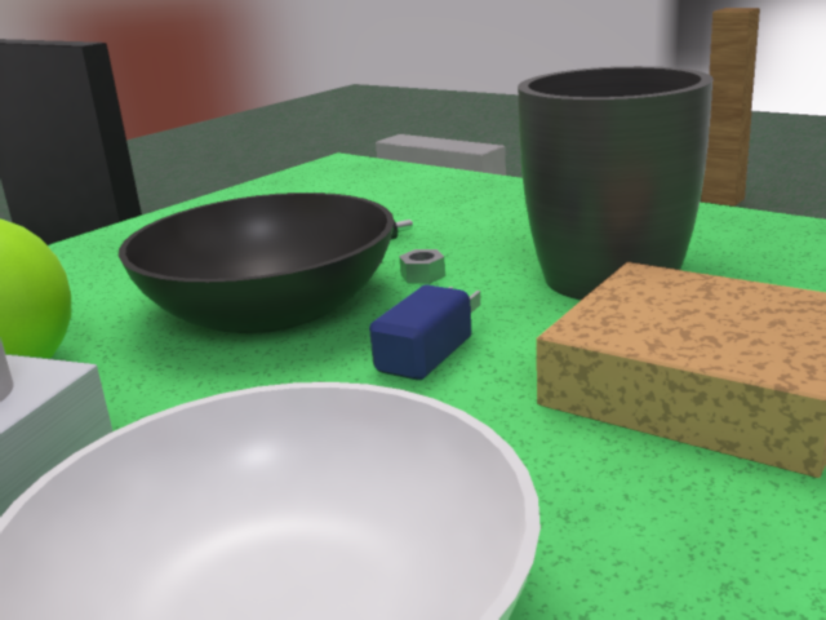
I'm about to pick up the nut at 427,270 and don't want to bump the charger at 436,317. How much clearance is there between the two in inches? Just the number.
1.6
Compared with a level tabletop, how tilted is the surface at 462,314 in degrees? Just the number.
89
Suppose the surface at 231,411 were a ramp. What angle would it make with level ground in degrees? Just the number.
73
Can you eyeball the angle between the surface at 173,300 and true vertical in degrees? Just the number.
26
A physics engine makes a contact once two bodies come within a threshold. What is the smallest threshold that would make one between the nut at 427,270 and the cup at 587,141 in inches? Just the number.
1.7
